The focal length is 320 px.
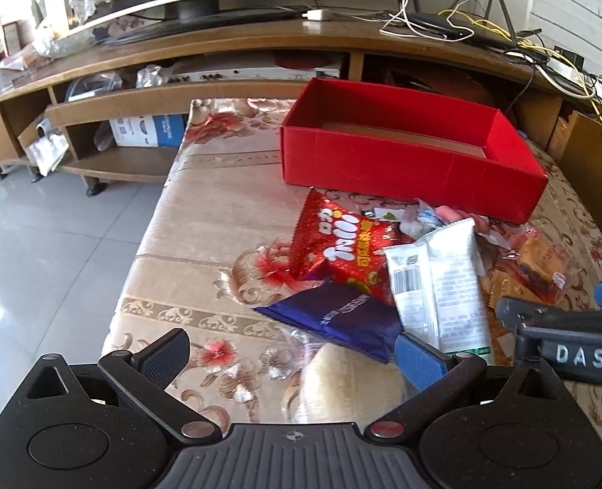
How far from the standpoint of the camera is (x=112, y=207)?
0.758 metres

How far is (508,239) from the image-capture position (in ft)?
0.951

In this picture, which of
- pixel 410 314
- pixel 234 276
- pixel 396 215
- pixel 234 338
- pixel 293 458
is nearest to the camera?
pixel 293 458

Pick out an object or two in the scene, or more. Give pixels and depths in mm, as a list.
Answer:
- empty red box (407, 173): 299 mm
- long white packet (441, 289): 190 mm
- red chip bag (338, 246): 250 mm
- tiled floor (29, 246): 684 mm
- dark blue wafer pack (334, 319): 174 mm
- wooden TV stand (210, 45): 407 mm

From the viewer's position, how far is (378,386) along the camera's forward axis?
6.31 inches

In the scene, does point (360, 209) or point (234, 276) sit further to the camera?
point (360, 209)

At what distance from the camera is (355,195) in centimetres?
33.2

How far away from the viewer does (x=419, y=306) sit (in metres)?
0.191

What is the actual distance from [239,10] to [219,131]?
46.8cm

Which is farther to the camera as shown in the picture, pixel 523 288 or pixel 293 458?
pixel 523 288

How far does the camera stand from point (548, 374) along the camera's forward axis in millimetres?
66

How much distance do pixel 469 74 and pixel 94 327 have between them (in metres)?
0.911

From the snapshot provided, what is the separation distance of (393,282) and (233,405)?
135 millimetres

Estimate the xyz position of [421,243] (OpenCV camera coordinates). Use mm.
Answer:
(87, -1, 221)

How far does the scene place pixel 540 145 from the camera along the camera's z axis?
20.44 inches

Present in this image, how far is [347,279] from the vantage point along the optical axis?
0.235 metres

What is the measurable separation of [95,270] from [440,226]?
0.689 m

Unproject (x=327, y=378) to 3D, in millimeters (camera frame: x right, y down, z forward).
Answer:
(15, 74, 167)
